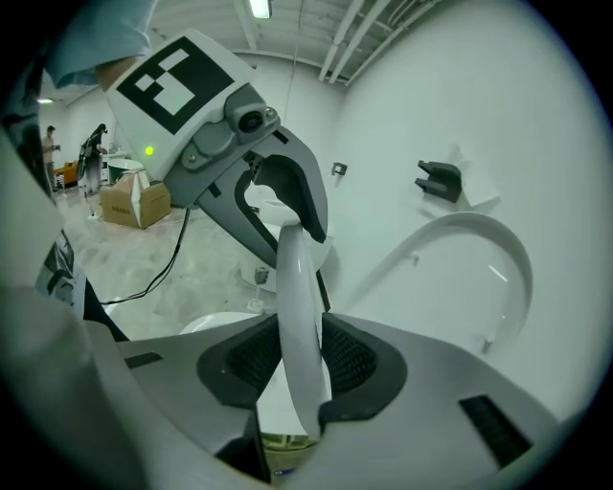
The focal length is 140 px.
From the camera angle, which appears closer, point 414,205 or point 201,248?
point 414,205

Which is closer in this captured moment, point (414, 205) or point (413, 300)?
point (413, 300)

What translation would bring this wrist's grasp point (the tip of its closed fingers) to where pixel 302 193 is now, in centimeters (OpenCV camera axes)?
(0.4, -10.2, 2.8)

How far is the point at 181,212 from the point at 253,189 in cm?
115.9

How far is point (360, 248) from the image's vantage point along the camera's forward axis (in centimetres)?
86.6

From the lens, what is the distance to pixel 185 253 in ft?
3.59

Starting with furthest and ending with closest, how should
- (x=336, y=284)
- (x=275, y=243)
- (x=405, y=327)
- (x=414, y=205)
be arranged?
(x=336, y=284) → (x=414, y=205) → (x=405, y=327) → (x=275, y=243)

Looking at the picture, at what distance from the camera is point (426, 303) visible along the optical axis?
0.27m

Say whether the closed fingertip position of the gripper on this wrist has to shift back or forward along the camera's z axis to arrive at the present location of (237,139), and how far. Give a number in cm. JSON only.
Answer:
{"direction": "back", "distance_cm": 2.2}

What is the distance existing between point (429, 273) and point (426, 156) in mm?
543

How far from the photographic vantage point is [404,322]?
0.985 feet

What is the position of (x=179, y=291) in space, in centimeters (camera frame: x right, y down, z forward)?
(-87.0, 32.7, 79.5)

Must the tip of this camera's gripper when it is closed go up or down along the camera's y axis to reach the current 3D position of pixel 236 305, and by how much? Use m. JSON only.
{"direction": "down", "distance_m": 0.366}

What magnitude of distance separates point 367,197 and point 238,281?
3.710ft

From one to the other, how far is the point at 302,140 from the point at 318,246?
1.92 metres

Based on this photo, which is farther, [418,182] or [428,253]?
[418,182]

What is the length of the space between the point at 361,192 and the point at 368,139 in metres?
0.48

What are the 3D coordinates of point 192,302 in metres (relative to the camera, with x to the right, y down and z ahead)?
(-0.737, 0.386, 0.778)

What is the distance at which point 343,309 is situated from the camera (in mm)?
506

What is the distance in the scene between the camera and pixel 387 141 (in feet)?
2.40

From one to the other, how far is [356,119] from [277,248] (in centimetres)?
179.3

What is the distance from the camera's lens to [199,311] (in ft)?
2.46

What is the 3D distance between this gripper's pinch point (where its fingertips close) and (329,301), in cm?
108.5

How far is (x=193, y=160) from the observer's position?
75 mm

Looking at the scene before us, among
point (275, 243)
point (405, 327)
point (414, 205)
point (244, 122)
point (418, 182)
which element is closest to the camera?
point (244, 122)

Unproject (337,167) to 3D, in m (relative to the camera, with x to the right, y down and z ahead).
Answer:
(0.324, -0.766, 1.310)

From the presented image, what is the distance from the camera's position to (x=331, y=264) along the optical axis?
1208 millimetres
